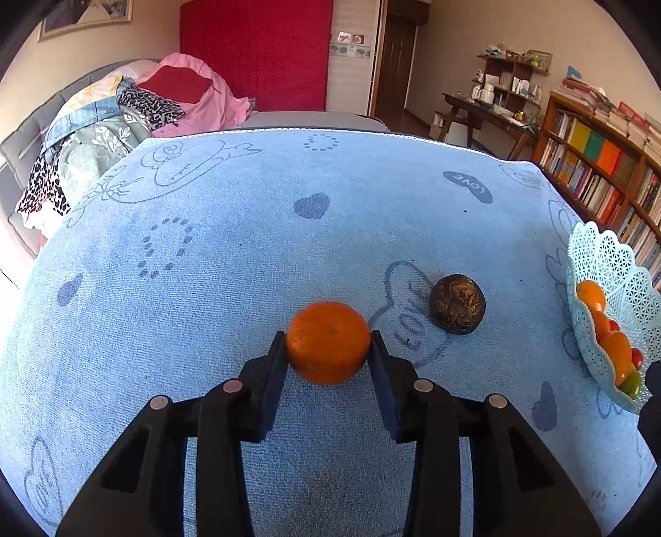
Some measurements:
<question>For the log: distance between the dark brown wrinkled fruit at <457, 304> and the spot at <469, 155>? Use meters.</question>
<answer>0.371m</answer>
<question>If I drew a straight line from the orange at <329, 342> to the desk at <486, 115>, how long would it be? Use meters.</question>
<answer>2.111m</answer>
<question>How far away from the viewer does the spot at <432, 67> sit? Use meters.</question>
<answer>2.867m</answer>
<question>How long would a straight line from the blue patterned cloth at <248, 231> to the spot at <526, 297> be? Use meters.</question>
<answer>0.239m</answer>
